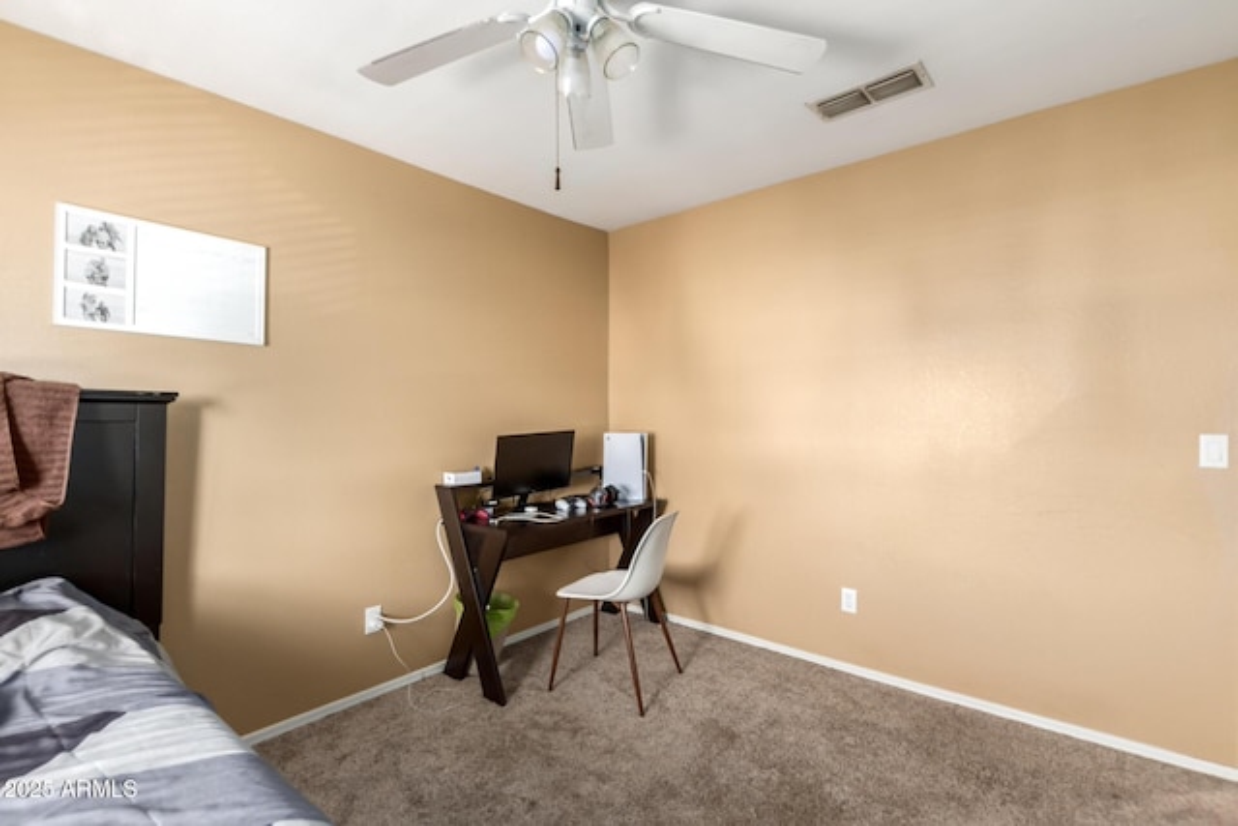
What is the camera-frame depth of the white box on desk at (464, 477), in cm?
283.4
